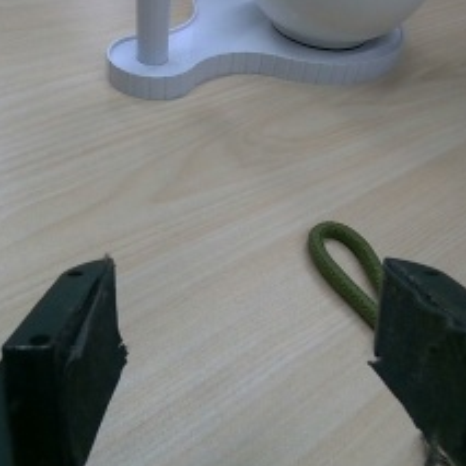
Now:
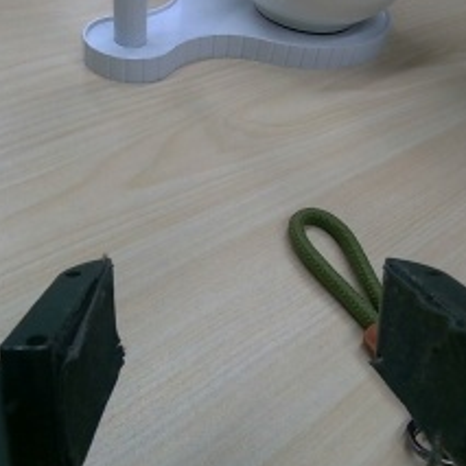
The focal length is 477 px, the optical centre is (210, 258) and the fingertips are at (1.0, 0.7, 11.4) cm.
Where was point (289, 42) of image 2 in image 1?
[306, 59]
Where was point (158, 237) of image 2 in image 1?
[183, 250]
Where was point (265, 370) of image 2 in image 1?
[288, 379]
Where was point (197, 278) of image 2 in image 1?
[221, 290]
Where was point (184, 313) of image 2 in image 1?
[210, 324]
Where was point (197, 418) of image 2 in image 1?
[224, 425]
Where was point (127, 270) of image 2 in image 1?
[155, 282]
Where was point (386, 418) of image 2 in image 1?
[405, 426]
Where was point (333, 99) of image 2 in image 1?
[349, 114]
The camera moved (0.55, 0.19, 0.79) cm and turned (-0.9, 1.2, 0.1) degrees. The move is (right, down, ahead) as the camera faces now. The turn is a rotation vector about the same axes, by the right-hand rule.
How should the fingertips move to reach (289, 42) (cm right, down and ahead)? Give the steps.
Same point in image 1: (306, 59)
Lens distortion: small
Without the rotation = (306, 59) rotated by (0.9, -1.2, -0.1) degrees = (296, 51)
Parallax in y = 51 − 42 = 9 px, too small to triangulate
Depth ≈ 31.0 cm
Right of the camera ≈ 5.2 cm
Down from the camera ≈ -14.2 cm
From the fingertips = (right, down, depth) − fingertips = (5.2, -14.2, 31.0) − (1.0, 0.7, 11.4) = (4.2, -14.9, 19.6) cm
Is that point where the fingertips would close? no
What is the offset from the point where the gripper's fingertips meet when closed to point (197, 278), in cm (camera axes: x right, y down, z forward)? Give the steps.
Same point in image 1: (221, 290)
Lens distortion: small
Without the rotation = (221, 290) rotated by (0.9, -1.2, -0.1) degrees = (211, 282)
Parallax in x = 211 − 197 = 14 px
Pixels from centre = 211 − 210 = 1 px
Depth = (focal length × move right − pixels from centre × move ahead) ÷ parallax = (477 × 0.55 − 1 × 0.79) ÷ 14 = (262.35 − 0.79) ÷ 14 = 261.56 ÷ 14 = 18.7 cm
Right of the camera = (x − centre x) × depth ÷ focal length = (197 − 210) × 18.7 ÷ 477 = -0.5 cm
Down from the camera = (y − centre y) × depth ÷ focal length = (278 − 258) × 18.7 ÷ 477 = 0.8 cm
From the fingertips = (right, down, depth) − fingertips = (-0.5, 0.8, 18.7) − (1.0, 0.7, 11.4) = (-1.5, 0.1, 7.3) cm
Is that point where the fingertips would close? no
